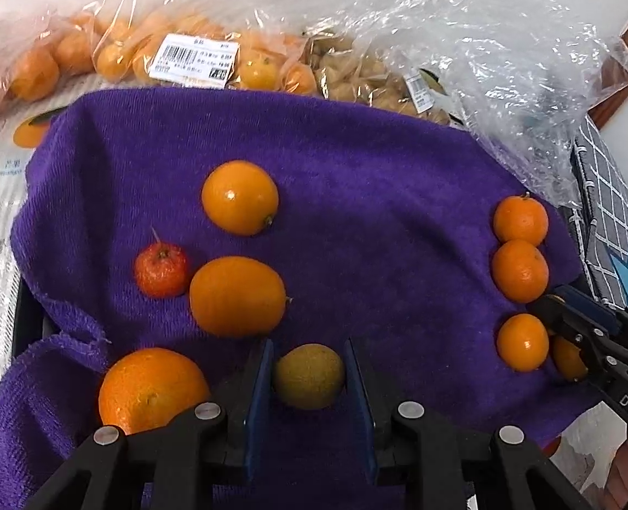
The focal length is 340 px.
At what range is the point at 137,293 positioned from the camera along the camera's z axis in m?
0.13

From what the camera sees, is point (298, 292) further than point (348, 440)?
Yes

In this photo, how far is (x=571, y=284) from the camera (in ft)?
0.67

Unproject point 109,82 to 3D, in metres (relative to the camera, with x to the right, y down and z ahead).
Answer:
(-0.153, -0.130, 0.194)

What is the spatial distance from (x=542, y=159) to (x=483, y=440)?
270 millimetres

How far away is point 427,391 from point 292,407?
6.7 cm

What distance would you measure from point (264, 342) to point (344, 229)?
0.09m

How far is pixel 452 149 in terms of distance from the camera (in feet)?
0.73

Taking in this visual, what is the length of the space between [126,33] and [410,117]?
21.3cm

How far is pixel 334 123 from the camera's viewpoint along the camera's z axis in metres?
0.19

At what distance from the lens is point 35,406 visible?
0.224 feet

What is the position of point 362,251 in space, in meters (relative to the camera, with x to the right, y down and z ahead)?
(0.025, -0.002, 0.175)

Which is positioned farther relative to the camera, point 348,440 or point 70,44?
point 70,44

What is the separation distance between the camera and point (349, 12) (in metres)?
0.23

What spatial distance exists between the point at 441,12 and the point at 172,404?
1.016ft

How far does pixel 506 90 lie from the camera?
9.22 inches

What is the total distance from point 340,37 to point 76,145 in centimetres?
21.4

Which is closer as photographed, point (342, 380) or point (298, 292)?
point (342, 380)

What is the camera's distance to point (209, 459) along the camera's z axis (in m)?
0.06

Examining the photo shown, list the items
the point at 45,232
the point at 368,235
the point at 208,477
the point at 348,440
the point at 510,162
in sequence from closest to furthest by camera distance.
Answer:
the point at 208,477
the point at 45,232
the point at 348,440
the point at 368,235
the point at 510,162

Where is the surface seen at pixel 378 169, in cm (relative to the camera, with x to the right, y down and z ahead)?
(4.2, -5.6, 21.3)

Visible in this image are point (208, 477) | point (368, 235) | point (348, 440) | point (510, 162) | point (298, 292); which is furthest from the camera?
point (510, 162)

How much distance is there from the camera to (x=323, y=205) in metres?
0.18
